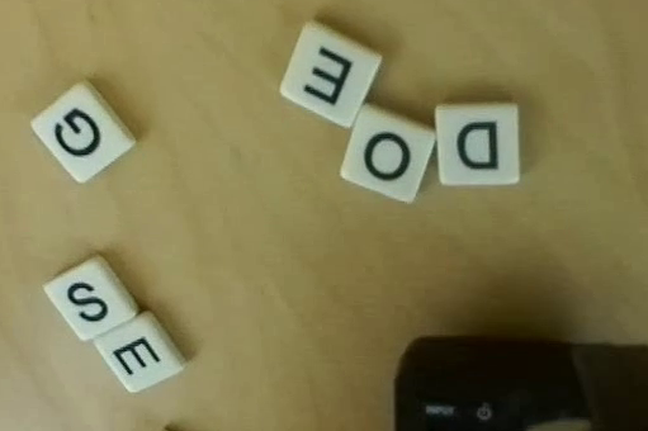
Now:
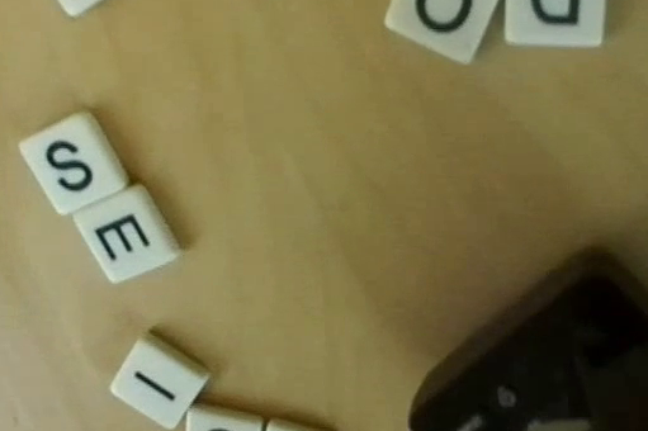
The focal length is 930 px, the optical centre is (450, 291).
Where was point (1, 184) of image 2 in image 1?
[31, 319]
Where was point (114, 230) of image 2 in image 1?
[129, 350]
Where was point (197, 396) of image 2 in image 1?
out of view
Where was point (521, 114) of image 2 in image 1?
[460, 238]
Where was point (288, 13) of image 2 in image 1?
[260, 169]
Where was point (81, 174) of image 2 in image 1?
[98, 307]
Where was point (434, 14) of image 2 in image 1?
[379, 166]
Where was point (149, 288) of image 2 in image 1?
[162, 394]
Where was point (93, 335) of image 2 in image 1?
out of view
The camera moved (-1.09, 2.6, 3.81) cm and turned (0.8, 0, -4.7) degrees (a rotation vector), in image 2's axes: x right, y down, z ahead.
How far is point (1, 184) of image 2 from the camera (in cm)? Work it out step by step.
Match in image 1: (31, 319)
Lens distortion: small
With the camera's turn undone = (31, 319) rotated by (-0.8, 0, 4.7) degrees = (29, 298)
Disparity in y = 298 − 184 = 114 px
Pixels from centre = 298 − 291 = 7 px
Depth = (focal length × move down − pixels from centre × move ahead) ÷ disparity = (930 × 2.6 − 7 × 3.81) ÷ 114 = (2418 − 26.67) ÷ 114 = 2391.33 ÷ 114 = 21.0 cm
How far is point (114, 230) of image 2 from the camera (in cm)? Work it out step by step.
Match in image 1: (129, 350)
Lens distortion: small
With the camera's turn undone = (129, 350) rotated by (-0.8, 0, 4.7) degrees = (124, 337)
Disparity in y = 337 − 230 = 107 px
Pixels from centre = 337 − 291 = 46 px
Depth = (focal length × move down − pixels from centre × move ahead) ÷ disparity = (930 × 2.6 − 46 × 3.81) ÷ 107 = (2418 − 175.26) ÷ 107 = 2242.74 ÷ 107 = 21.0 cm
